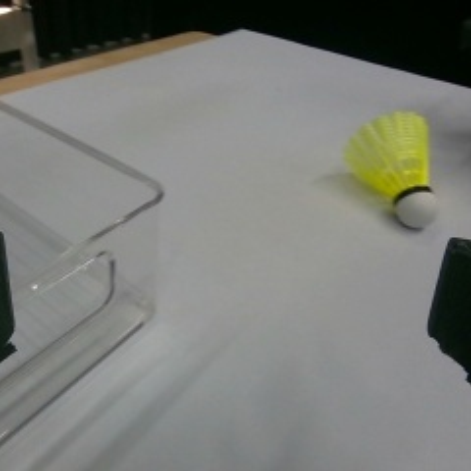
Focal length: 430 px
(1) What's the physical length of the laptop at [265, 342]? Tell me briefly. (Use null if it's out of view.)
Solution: null
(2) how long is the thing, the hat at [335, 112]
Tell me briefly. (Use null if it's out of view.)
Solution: null
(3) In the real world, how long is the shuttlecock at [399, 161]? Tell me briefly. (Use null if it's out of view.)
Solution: close to 7.7 cm
